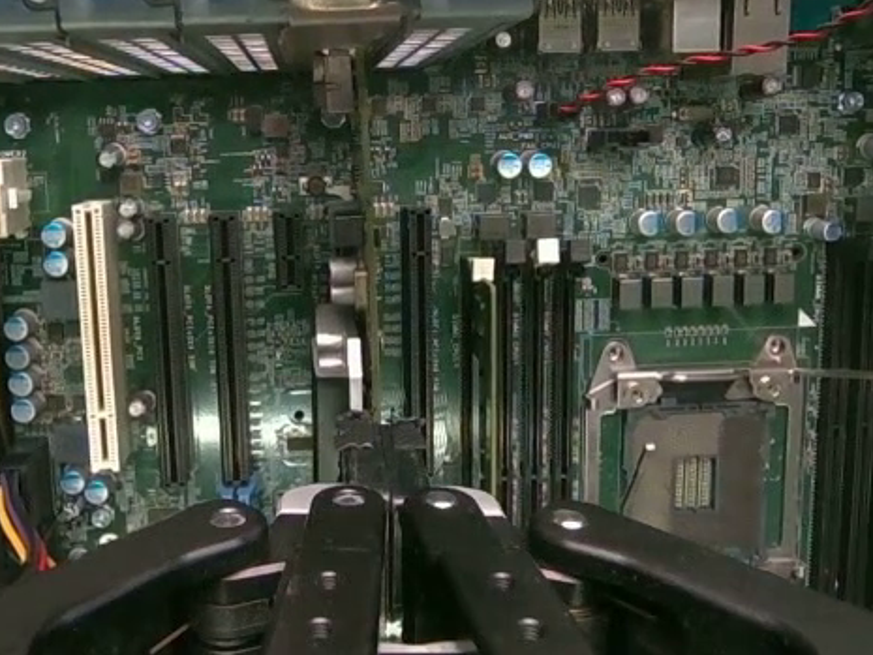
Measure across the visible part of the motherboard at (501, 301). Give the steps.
Real span ≈ 27.5 cm
Edges: (2, 296), (824, 305)
Apparent span = √((824 - 2)² + (305 - 296)²) = 822 px
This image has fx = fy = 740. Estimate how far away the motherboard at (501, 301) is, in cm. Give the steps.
Depth = focal length × real span / apparent span = 740 × 27.5 / 822 = 24.8 cm
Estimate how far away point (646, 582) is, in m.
0.089
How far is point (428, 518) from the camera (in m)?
0.103
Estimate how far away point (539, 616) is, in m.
0.077
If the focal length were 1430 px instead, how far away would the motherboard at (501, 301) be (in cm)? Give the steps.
Depth = focal length × real span / apparent span = 1430 × 27.5 / 822 = 47.8 cm
